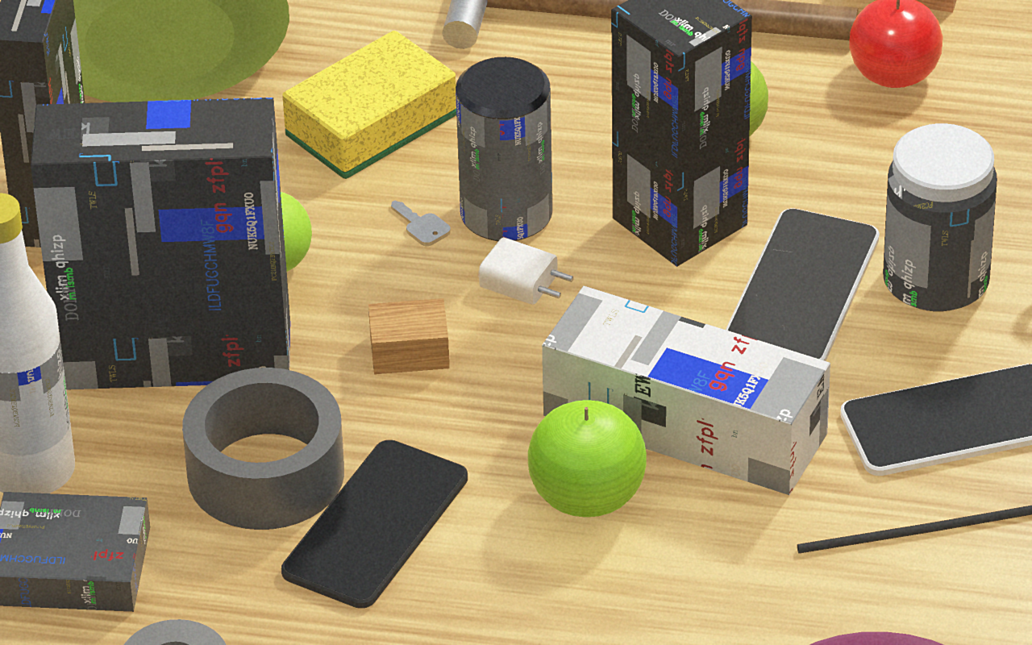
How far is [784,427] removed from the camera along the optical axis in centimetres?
286.2

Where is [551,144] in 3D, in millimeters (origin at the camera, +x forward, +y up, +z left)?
(3065, 125, -25)

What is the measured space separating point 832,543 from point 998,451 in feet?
0.476

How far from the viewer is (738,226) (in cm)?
309.5

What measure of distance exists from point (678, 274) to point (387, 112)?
249mm

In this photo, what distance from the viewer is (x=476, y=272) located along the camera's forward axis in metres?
3.071

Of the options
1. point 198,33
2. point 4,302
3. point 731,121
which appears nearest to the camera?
point 4,302

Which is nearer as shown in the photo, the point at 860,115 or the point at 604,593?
the point at 604,593

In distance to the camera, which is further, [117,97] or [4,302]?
[117,97]

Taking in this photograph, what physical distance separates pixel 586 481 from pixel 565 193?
13.69 inches

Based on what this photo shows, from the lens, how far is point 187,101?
2.895 meters

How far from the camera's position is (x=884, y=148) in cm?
316.0

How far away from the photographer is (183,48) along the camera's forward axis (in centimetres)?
325.3

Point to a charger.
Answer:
(520,272)

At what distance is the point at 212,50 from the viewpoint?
3251mm

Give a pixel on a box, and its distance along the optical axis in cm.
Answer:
(692,387), 288.4 cm

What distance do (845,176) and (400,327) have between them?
366 mm

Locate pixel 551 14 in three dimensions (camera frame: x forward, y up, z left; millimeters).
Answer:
(3281, 232, -26)

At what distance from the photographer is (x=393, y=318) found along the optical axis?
9.824 feet
